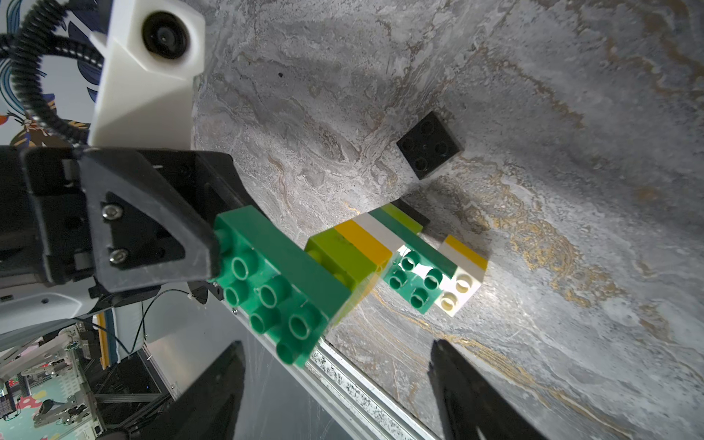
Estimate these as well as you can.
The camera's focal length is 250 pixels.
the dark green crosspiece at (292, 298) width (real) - 1.3in.
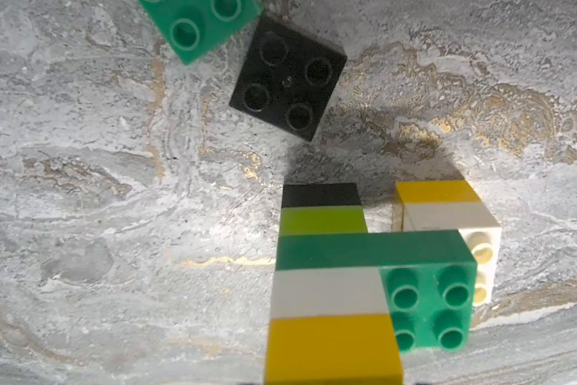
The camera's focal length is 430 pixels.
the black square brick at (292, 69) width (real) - 1.2in.
